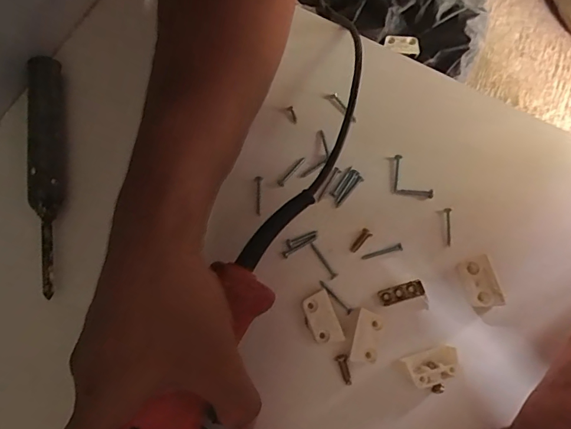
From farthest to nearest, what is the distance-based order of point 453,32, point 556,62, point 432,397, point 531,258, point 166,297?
point 556,62 → point 453,32 → point 531,258 → point 432,397 → point 166,297

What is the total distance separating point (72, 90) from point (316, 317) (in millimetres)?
272

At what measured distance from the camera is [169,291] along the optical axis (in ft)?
0.66

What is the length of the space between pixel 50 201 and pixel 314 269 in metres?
0.21

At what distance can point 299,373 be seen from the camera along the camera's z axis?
293 millimetres

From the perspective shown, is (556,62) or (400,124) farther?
(556,62)

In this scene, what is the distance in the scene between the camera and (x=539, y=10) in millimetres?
548

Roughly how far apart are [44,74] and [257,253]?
23.2cm

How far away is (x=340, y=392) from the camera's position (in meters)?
0.29

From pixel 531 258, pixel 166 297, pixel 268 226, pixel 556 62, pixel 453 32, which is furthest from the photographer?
pixel 556 62

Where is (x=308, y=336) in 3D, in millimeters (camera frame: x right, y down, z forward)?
(17, 91, 301)

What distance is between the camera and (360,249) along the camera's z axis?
32.0cm

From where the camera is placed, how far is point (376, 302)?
1.022 feet

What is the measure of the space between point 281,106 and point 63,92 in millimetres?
182

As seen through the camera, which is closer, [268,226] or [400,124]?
[268,226]

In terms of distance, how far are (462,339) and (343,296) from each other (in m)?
0.09

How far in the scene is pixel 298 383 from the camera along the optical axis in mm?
291

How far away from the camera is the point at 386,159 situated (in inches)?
13.46

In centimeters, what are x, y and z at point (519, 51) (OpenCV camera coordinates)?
(28.8, -20.1, 52.5)

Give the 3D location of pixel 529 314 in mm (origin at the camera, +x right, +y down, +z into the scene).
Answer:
(182, 75, 320)

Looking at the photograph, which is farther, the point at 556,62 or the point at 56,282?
the point at 556,62

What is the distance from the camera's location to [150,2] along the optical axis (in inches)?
14.58

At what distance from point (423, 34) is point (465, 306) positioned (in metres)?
0.30
